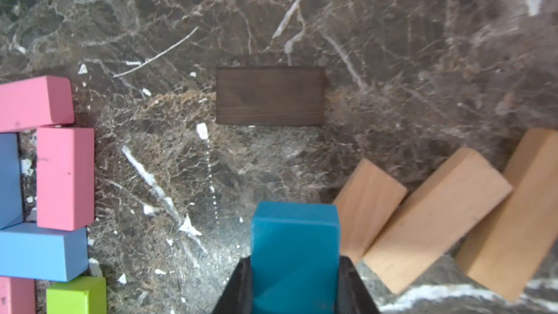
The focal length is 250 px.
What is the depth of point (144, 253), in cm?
16.7
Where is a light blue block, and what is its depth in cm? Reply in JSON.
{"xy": [3, 191], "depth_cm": 17.0}
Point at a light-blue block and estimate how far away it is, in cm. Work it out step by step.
Position in the image: (293, 230)
Endpoints: (252, 276), (337, 278)
Apparent span = sqrt((337 - 252)^2 + (278 - 276)^2) = 85 px
Physical span: about 2.7 cm
Distance = focal length * physical span / apparent span = 250 * 2.7 / 85 = 7.9 cm
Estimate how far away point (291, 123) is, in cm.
13.3
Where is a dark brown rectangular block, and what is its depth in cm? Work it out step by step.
Position in the image: (271, 95)
Endpoints: (216, 96), (323, 96)
Apparent span = 323 - 216 = 107 px
Physical span: about 5.9 cm
Distance = focal length * physical span / apparent span = 250 * 5.9 / 107 = 13.8 cm
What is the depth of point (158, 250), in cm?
16.5
